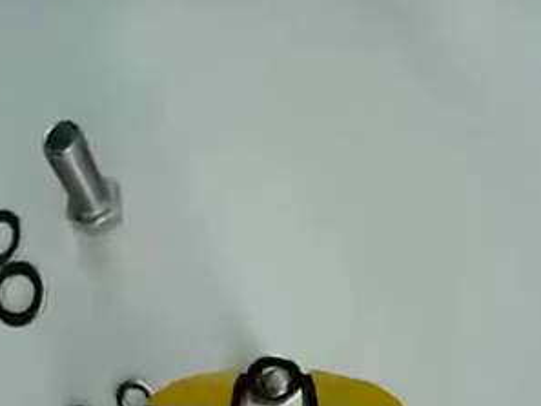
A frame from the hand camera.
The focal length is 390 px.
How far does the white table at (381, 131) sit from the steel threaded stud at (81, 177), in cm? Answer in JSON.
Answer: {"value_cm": 19.2}
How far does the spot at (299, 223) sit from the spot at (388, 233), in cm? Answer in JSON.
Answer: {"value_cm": 5.4}
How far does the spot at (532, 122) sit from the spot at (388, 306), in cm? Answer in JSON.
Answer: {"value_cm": 24.6}
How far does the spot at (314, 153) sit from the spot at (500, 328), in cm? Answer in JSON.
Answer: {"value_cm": 16.1}
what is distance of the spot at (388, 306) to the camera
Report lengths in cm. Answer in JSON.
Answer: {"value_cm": 19.7}
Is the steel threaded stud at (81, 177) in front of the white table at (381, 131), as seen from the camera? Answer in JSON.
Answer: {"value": true}
